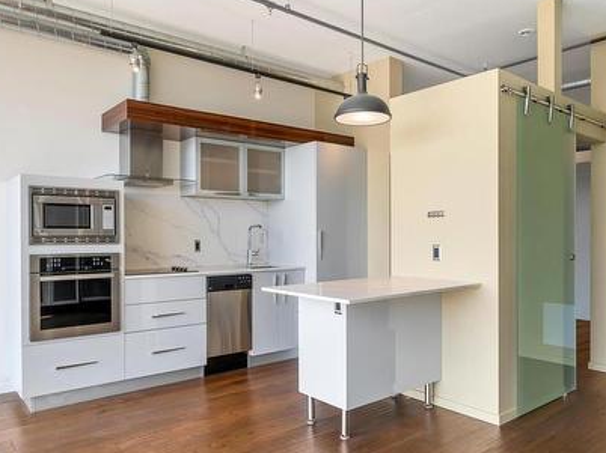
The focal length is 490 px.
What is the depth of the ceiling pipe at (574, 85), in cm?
516.8
